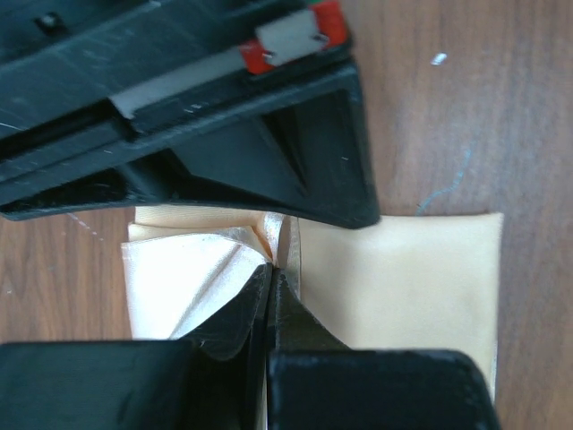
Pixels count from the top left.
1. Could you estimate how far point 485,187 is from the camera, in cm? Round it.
14
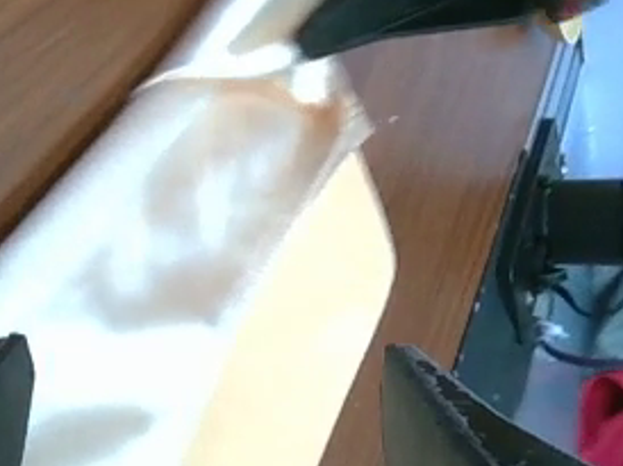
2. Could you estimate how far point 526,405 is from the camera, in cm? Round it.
65
